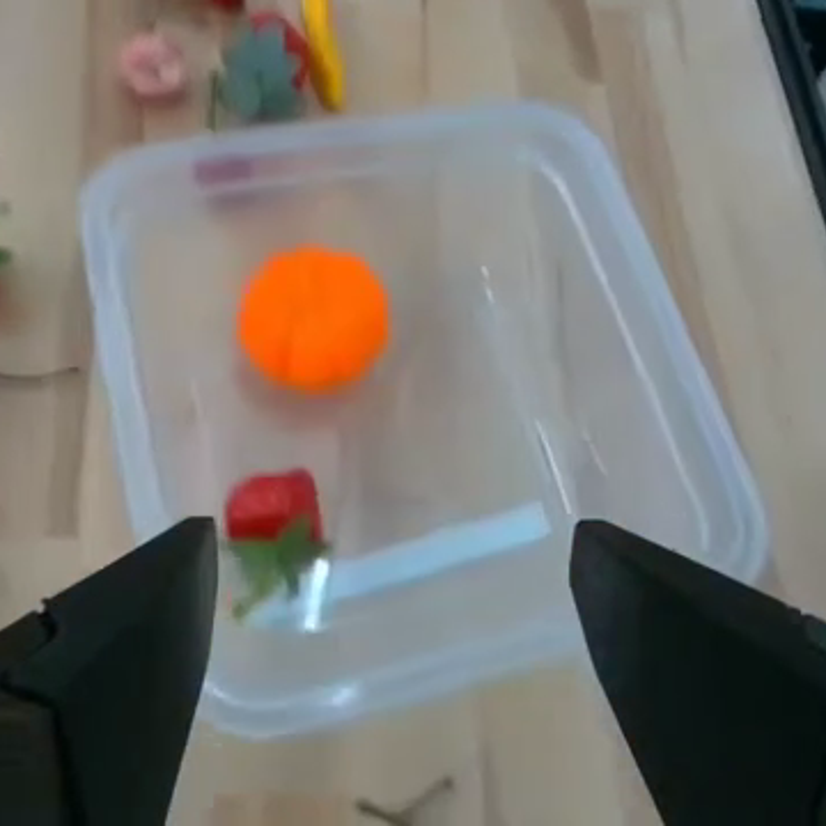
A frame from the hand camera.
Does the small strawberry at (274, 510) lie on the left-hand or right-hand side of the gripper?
left
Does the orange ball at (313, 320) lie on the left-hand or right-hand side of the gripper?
left
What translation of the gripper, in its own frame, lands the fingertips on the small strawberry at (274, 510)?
2.8 centimeters to the left, 4.8 centimeters down and 10.7 centimeters forward
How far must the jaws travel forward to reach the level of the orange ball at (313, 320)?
roughly 13.9 centimeters
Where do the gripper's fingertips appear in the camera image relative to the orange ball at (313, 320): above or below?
below
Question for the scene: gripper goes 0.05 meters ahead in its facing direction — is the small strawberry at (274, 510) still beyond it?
yep
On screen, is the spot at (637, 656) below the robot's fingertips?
yep
